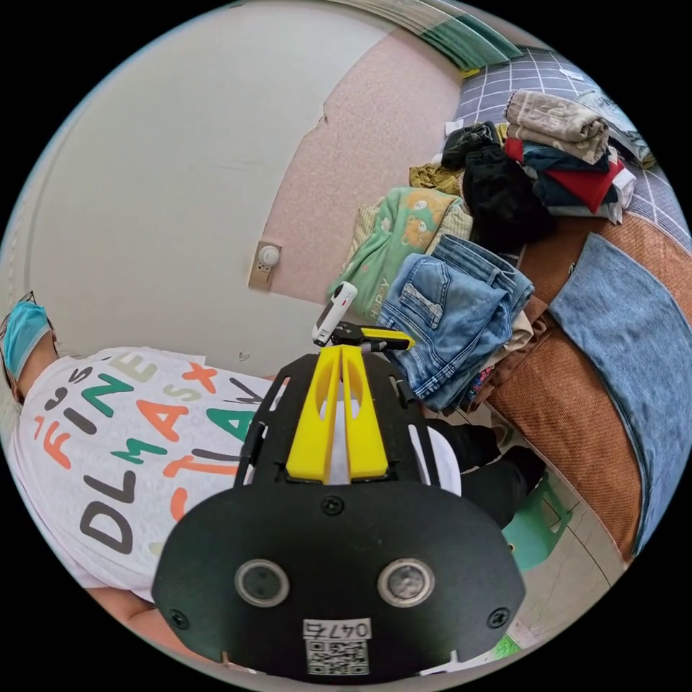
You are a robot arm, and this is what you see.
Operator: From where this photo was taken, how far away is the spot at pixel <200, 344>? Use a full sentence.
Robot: The spot at pixel <200, 344> lies at roughly 28.1 inches from the camera.
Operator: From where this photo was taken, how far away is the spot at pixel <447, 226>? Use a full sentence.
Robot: The spot at pixel <447, 226> lies at roughly 19.7 inches from the camera.
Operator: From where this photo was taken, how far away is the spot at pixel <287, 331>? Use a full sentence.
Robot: The spot at pixel <287, 331> lies at roughly 33.2 inches from the camera.
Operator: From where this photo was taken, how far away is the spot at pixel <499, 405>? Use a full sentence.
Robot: The spot at pixel <499, 405> lies at roughly 16.6 inches from the camera.
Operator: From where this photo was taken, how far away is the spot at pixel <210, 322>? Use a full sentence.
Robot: The spot at pixel <210, 322> lies at roughly 27.4 inches from the camera.
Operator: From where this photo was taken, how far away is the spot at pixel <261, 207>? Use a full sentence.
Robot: The spot at pixel <261, 207> lies at roughly 22.7 inches from the camera.
